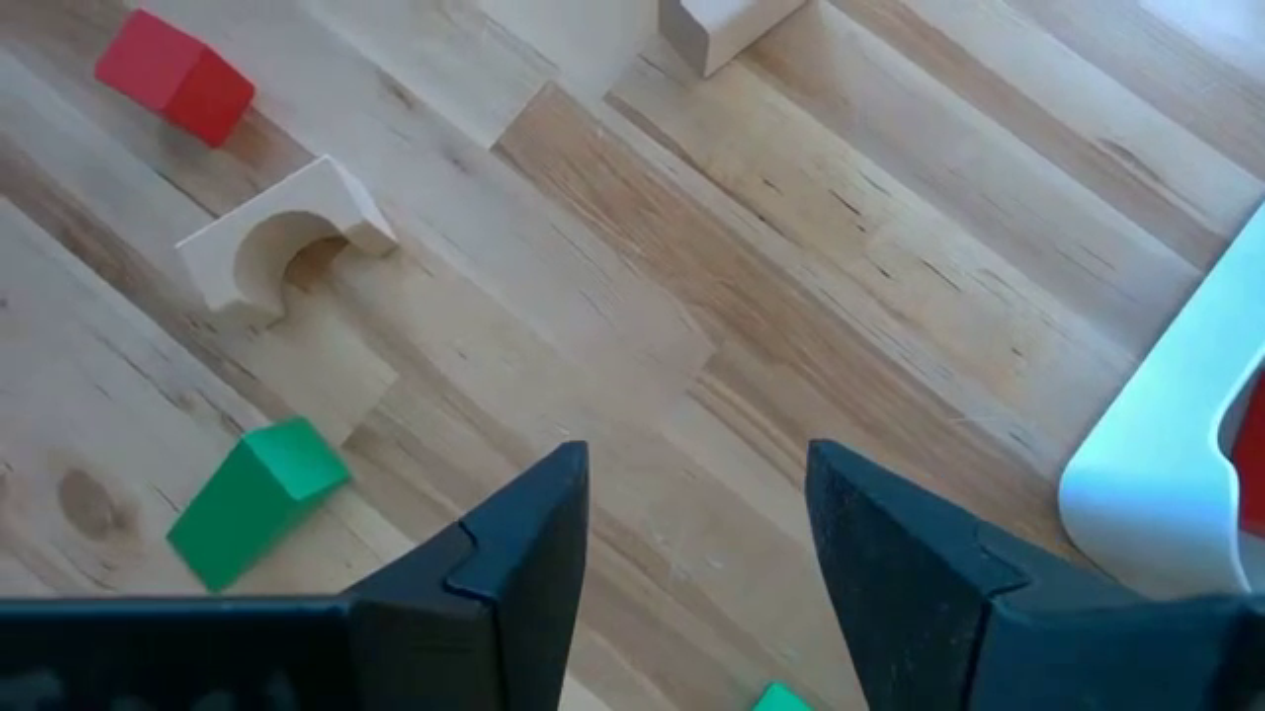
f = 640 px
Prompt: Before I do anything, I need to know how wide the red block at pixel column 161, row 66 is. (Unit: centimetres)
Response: Close to 3.0 cm.

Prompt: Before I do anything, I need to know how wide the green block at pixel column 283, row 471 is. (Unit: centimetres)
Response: Close to 3.2 cm.

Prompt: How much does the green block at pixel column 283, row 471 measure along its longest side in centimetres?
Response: That's around 6.5 cm.

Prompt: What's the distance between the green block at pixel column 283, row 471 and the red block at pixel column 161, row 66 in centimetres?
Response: About 15.1 cm, straight-line.

